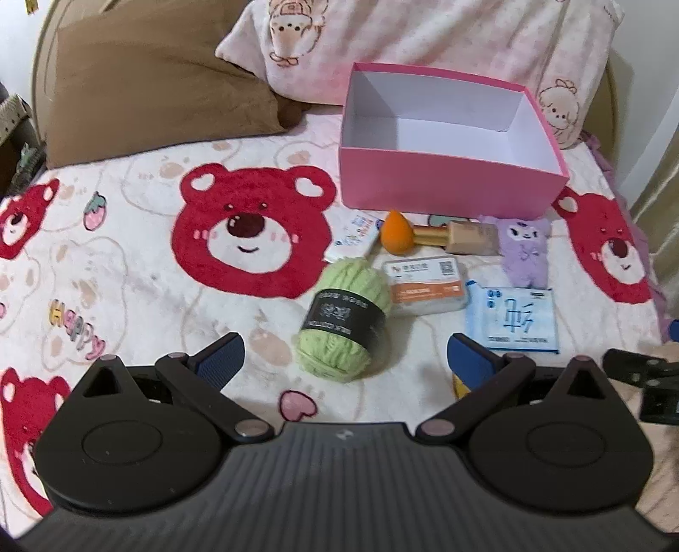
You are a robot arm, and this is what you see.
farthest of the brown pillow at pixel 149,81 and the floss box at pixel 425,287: The brown pillow.
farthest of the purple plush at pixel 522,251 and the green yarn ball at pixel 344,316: The purple plush.
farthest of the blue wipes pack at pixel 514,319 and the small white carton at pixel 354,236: The small white carton.
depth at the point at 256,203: 410 millimeters.
